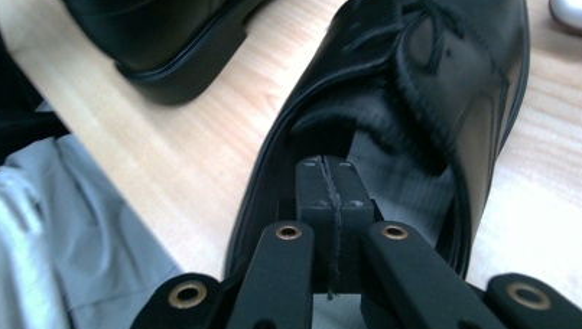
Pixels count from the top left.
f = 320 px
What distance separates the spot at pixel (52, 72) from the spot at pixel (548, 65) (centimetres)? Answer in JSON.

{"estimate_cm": 41.8}

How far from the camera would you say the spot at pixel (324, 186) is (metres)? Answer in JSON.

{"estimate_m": 0.089}

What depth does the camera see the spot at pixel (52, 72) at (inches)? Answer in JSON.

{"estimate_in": 12.7}

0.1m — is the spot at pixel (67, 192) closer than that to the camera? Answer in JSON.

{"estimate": false}

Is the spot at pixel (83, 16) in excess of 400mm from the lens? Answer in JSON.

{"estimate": false}

